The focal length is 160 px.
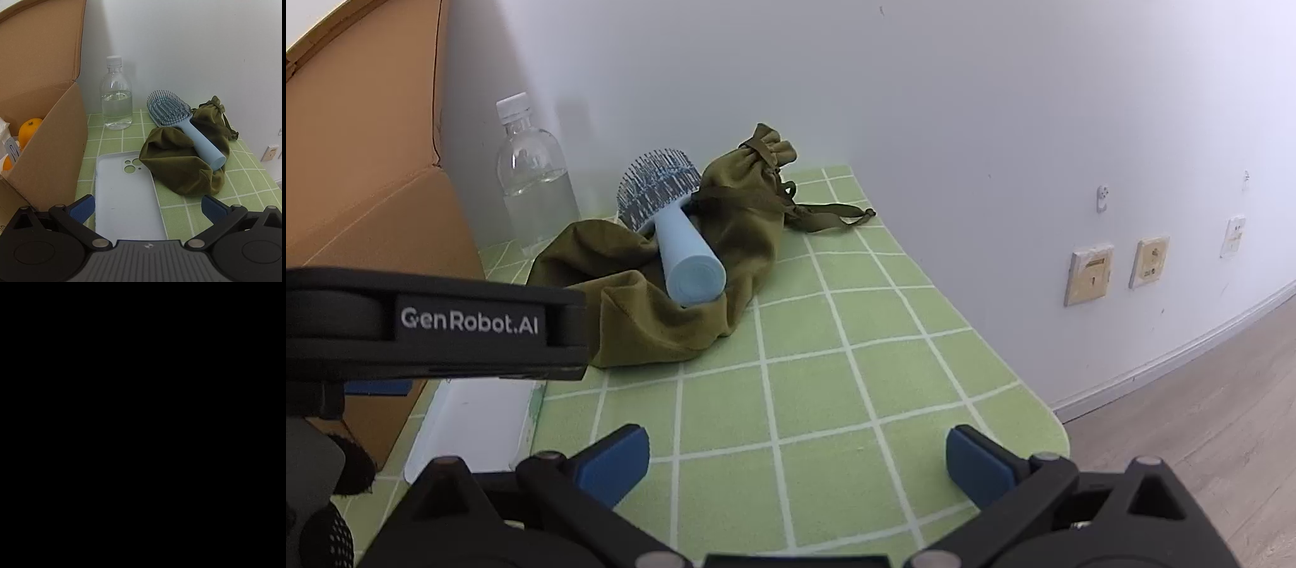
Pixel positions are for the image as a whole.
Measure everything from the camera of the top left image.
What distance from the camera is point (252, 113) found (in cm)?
43.5

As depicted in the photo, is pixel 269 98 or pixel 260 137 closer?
pixel 269 98

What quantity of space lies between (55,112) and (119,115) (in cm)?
16.0

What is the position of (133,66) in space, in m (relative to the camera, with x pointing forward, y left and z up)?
(0.326, 0.017, 0.163)

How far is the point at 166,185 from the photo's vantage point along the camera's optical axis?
0.670 ft

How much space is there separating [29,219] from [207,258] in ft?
0.30

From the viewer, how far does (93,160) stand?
24.9 centimetres

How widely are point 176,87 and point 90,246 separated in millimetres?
372

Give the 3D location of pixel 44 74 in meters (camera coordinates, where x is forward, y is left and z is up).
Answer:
(0.224, 0.165, 0.118)

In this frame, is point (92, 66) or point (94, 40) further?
point (92, 66)

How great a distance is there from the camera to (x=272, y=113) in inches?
17.38

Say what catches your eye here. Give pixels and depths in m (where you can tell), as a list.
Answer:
- water bottle [117, 95]
- olive drawstring bag [179, 158]: 0.202 m
- light blue hairbrush [183, 124]: 0.271 m
- cardboard box [40, 134]: 0.120 m
- pale blue phone case [126, 190]: 0.201 m

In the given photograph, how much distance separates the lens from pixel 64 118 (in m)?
0.18

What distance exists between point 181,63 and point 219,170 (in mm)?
252

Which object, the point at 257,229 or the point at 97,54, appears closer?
the point at 257,229

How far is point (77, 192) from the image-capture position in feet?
0.65

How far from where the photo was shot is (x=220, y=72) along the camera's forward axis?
0.35 m

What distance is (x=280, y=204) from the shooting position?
0.17 m
